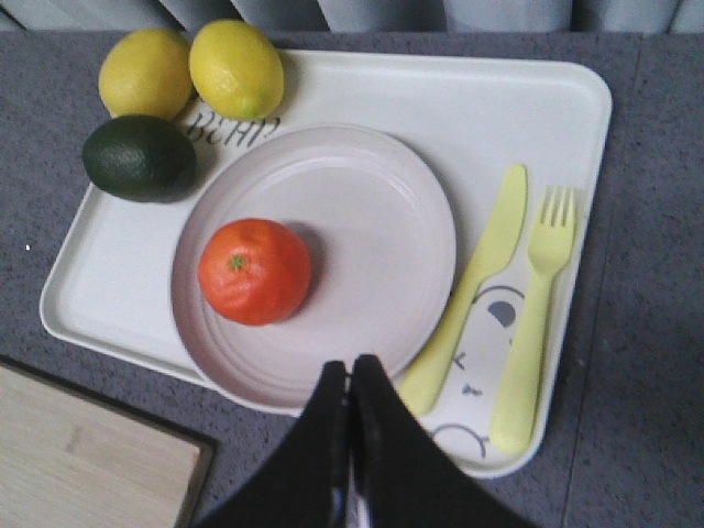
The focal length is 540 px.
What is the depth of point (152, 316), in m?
0.398
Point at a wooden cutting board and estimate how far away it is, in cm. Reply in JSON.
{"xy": [86, 464], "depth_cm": 36.1}
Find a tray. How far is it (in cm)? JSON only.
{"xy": [475, 116], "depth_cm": 37.4}
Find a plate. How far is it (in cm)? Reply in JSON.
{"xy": [367, 206], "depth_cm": 37.7}
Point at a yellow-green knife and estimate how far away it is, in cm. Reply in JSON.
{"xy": [419, 389], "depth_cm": 31.9}
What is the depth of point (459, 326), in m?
0.328
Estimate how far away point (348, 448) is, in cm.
8.4
